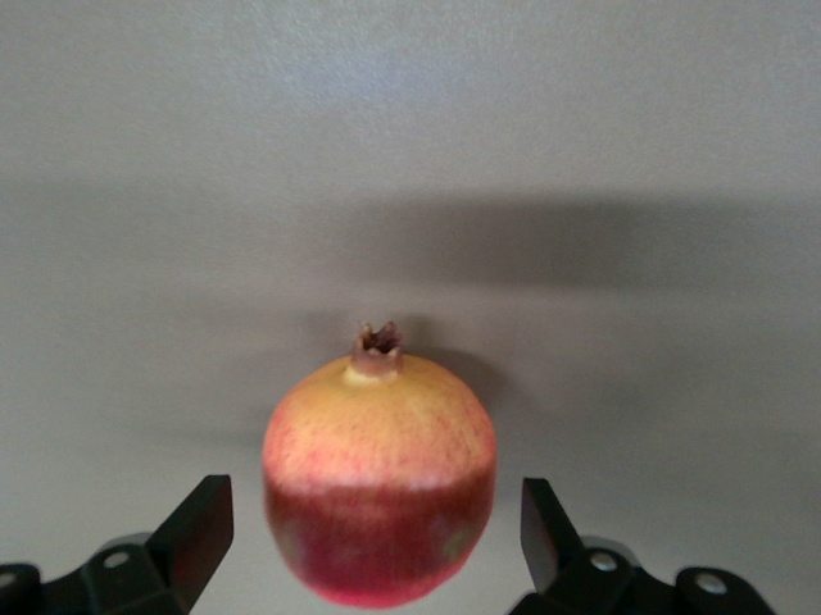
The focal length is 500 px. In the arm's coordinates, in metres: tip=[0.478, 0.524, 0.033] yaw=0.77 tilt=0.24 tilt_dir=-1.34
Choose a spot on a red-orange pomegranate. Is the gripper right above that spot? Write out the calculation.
Red-orange pomegranate: at (380, 487)
Spot straight below the gripper: (381, 489)
Gap right in the picture ≈ 0.006 m
Gap up in the picture ≈ 0.025 m
Picture right, in the arm's axes = (cos(yaw), sin(yaw)) = (cos(0.77), sin(0.77)) = (0.718, 0.696)
Picture up, in the arm's axes = (-sin(yaw), cos(yaw)) = (-0.696, 0.718)
Move = gap right × picture right + gap up × picture up = 0.006 × (0.718, 0.696) + 0.025 × (-0.696, 0.718) = (-0.013, 0.022) m
Goal = tip + move = (0.478, 0.524) + (-0.013, 0.022) = (0.465, 0.546) m
Distance to move = √((-0.013)² + 0.022²) = 0.026 m
Lined up (within 0.02 m)? 0.026 ≥ 0.02, so no
